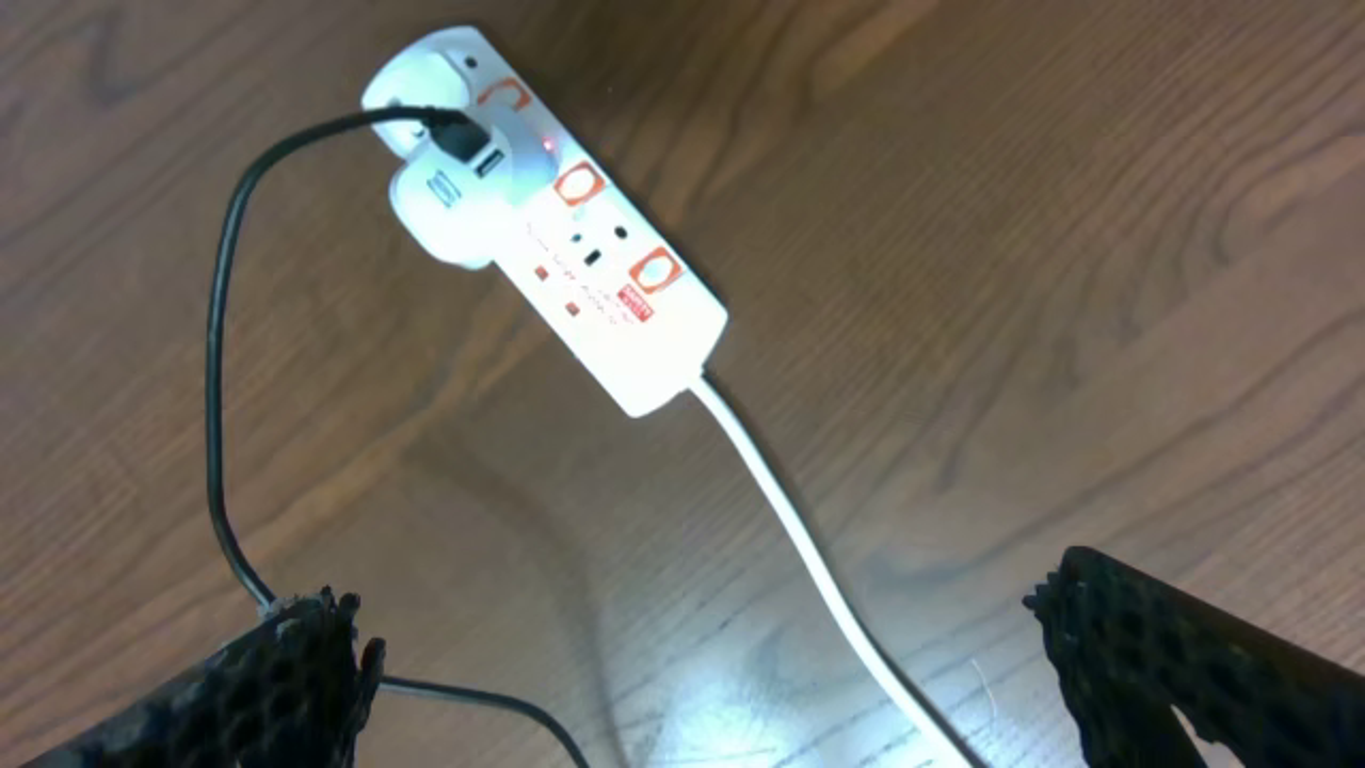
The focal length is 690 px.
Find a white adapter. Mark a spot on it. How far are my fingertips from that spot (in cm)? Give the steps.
Where the fingertips would meet: at (674, 635), depth ≈ 9.5 cm
White adapter: at (523, 210), depth ≈ 30.0 cm
Forward = object depth - fingertip depth = 30.0 - 9.5 = 20.5 cm
Right of the fingertips ≈ -6.6 cm
Down from the fingertips ≈ -10.9 cm
Distance = sqrt(forward^2 + right^2 + down^2) = sqrt(20.5^2 + (-6.6)^2 + (-10.9)^2) = 24.1 cm
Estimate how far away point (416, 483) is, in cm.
34.9
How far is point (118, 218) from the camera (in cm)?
36.4
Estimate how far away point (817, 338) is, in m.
0.33
